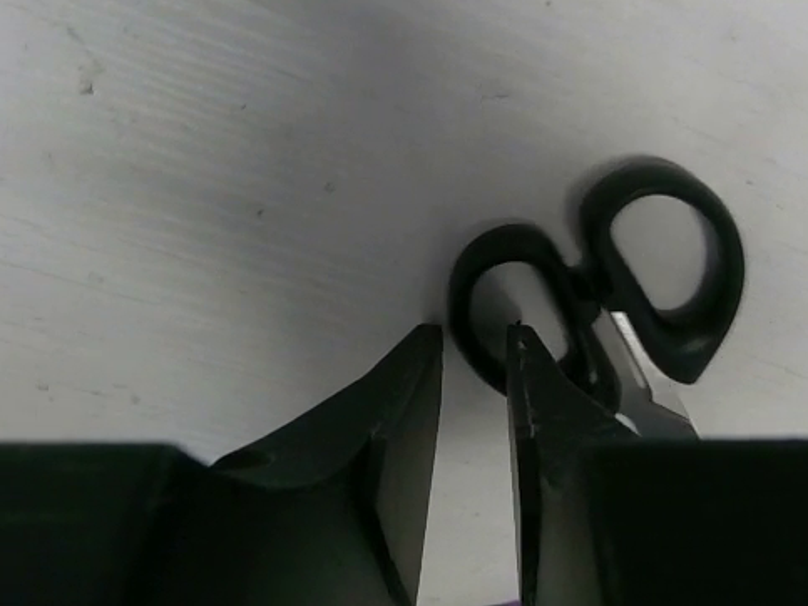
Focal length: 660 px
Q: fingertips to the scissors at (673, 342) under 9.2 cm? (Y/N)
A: Y
